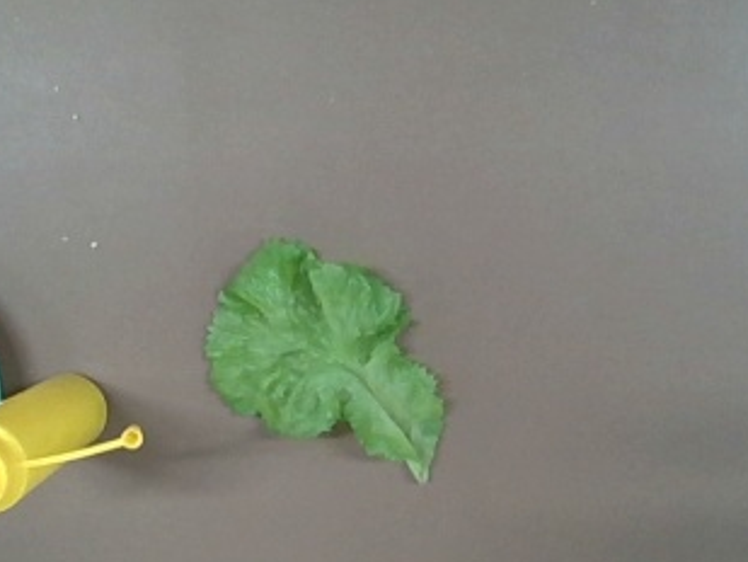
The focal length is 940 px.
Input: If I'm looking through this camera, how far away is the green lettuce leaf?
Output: 565 millimeters.
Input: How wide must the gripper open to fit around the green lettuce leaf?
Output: 141 millimeters.
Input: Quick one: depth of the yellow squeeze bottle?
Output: 447 millimeters.
